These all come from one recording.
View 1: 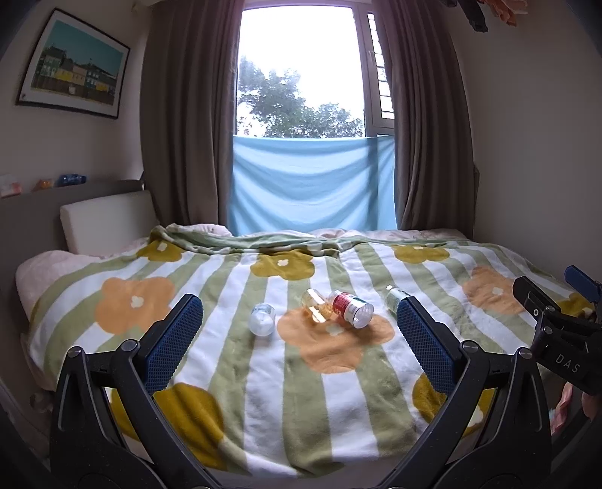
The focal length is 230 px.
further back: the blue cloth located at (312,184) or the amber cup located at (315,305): blue cloth
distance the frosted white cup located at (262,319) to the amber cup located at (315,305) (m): 0.143
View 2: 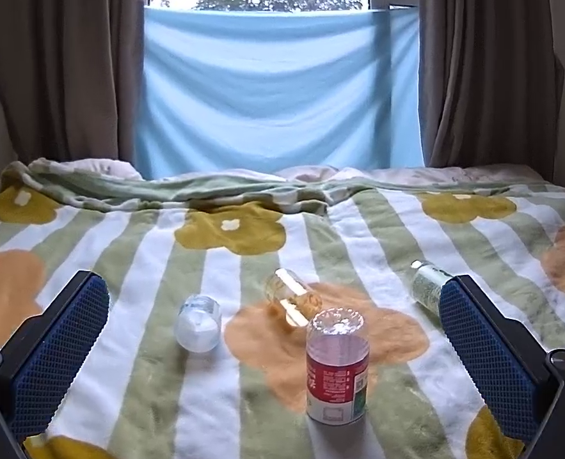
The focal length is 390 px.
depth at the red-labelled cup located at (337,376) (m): 0.374
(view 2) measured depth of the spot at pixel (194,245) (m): 0.805
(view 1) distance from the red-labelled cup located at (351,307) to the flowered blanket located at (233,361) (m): 0.290
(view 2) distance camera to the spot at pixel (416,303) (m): 0.601
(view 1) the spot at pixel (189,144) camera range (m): 1.132
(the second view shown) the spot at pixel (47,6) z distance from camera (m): 0.988
